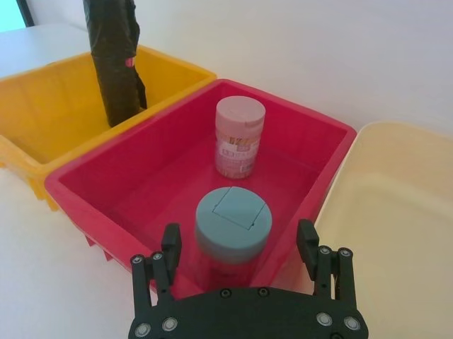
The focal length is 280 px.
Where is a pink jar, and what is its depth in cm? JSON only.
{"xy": [239, 116], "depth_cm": 26.5}
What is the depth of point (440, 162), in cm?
30.0
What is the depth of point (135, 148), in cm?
26.5
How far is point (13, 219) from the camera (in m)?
0.257
